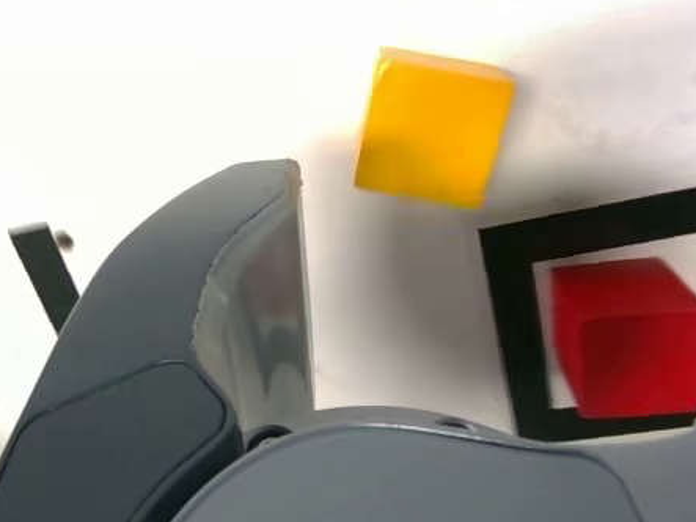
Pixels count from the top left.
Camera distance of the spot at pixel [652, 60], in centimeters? around 21.1 cm
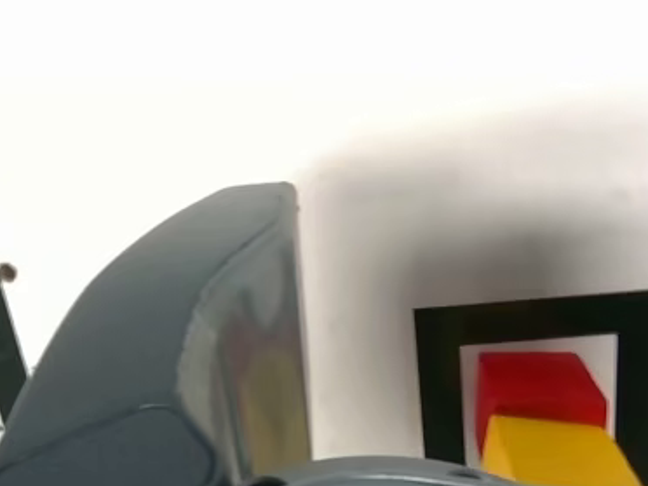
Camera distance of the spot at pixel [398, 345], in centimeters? around 28.3 cm
